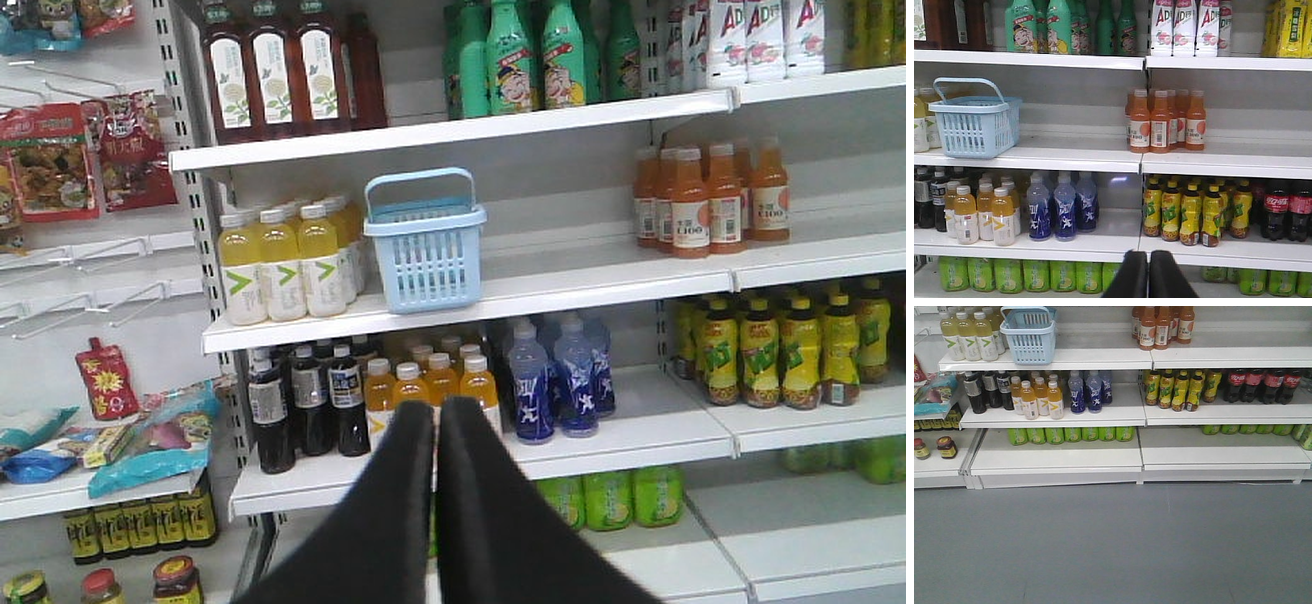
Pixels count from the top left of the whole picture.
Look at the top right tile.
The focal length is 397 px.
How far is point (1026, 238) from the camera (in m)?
1.326
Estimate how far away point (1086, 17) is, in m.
1.248
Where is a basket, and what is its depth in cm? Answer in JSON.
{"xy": [974, 118], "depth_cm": 110.1}
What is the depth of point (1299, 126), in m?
1.273
